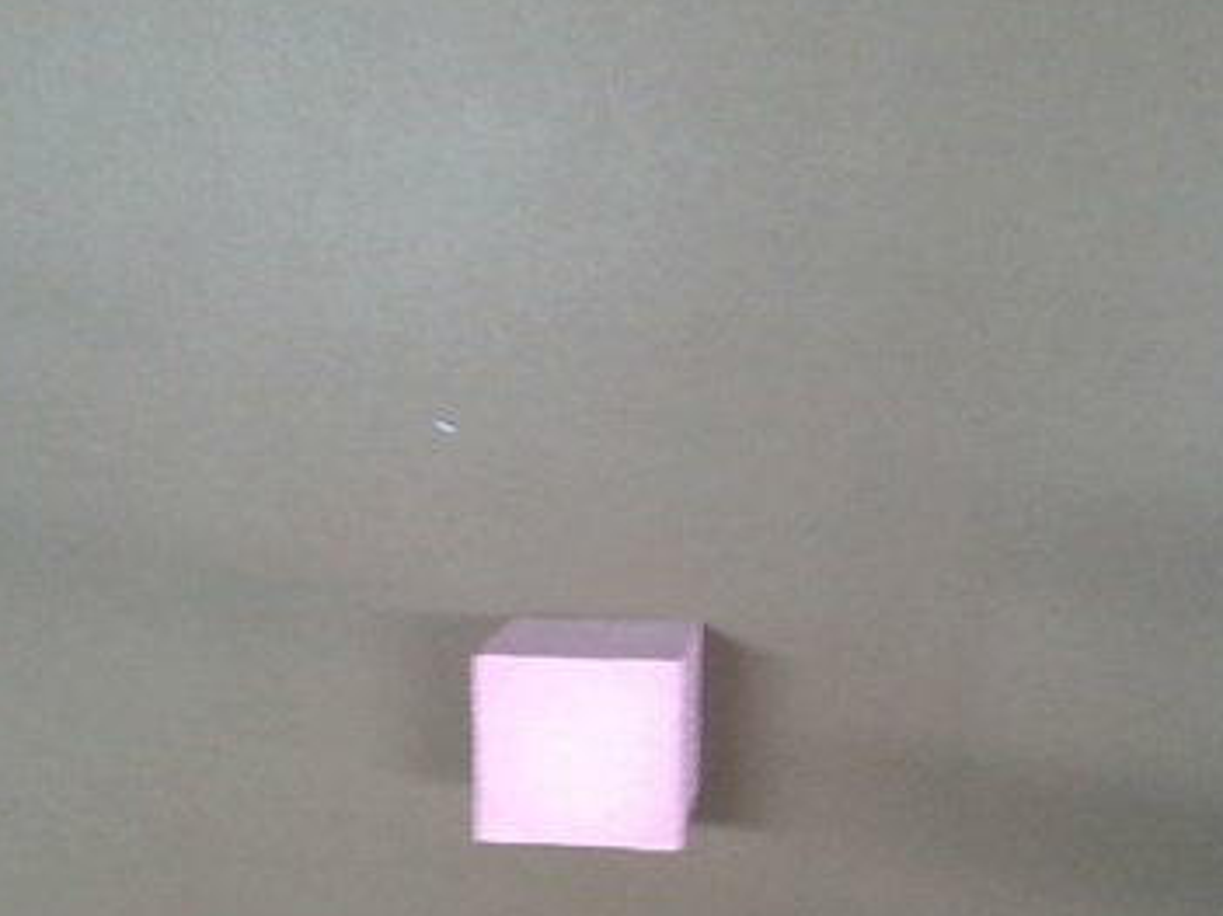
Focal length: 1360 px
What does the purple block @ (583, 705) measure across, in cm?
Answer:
6.8 cm
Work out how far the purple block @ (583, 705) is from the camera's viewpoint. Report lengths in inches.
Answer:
15.9 in
